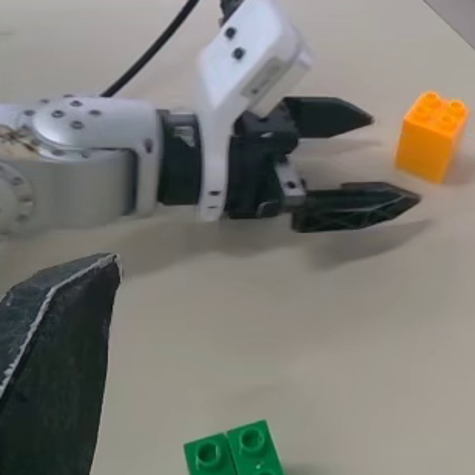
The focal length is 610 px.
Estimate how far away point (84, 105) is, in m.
0.278
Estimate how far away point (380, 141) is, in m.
0.390
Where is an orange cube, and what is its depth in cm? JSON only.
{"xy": [435, 122], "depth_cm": 35.3}
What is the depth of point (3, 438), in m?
0.060
